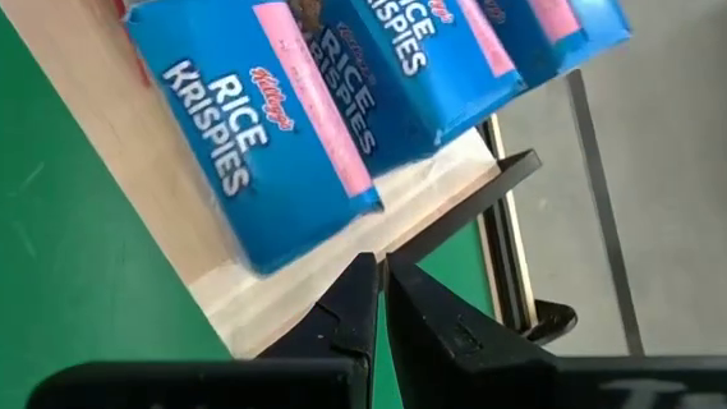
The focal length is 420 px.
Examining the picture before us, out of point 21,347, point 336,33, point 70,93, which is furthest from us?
point 21,347

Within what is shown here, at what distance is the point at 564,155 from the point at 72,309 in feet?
5.21

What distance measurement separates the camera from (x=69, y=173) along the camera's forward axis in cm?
31.7

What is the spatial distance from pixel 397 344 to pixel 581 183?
1.68 meters

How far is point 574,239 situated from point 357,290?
1627 mm

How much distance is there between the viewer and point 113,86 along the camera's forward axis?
204 millimetres

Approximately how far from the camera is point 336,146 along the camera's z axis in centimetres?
11.1

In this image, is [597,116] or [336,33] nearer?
[336,33]

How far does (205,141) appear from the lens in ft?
0.33

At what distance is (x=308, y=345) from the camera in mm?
61

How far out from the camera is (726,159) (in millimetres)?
1823

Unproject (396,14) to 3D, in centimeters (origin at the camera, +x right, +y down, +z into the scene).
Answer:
(0.9, -5.4, 11.9)

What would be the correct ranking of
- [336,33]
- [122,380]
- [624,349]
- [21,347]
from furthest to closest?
[624,349] > [21,347] > [336,33] > [122,380]

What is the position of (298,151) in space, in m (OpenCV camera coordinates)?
(-0.017, -0.014, 0.107)

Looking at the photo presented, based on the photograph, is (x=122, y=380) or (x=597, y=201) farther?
(x=597, y=201)

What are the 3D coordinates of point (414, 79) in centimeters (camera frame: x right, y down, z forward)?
(1.5, -3.6, 12.0)

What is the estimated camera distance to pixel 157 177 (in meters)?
0.20

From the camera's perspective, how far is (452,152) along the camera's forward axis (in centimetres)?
26.1

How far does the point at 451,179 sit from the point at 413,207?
0.03 metres

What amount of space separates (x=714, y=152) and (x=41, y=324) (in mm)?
2318

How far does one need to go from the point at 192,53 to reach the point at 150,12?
1.4cm

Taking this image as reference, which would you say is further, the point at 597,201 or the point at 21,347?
the point at 597,201

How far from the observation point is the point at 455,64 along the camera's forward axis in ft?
0.41
